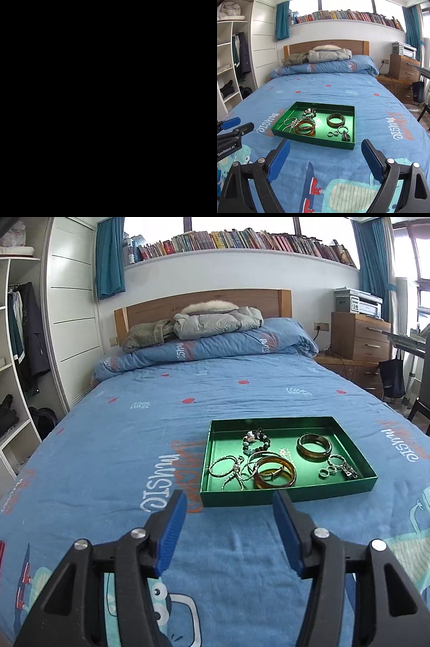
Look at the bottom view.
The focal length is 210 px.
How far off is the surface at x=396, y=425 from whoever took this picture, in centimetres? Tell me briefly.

The camera is 43.6 cm from the surface at x=396, y=425.

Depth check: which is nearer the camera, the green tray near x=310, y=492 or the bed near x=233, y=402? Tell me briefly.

Going with the green tray.

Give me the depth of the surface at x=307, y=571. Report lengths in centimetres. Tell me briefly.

5.9 cm, roughly.

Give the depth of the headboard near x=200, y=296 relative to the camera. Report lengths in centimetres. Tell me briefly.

It's 144.8 cm away.

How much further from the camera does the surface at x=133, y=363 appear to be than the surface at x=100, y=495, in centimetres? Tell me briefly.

About 88.6 cm further away.

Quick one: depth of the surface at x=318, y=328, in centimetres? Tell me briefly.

That's 162.2 cm.

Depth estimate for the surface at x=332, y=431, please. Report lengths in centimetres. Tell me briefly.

The depth is 43.7 cm.

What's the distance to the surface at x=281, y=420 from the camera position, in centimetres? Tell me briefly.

That's 45.8 cm.

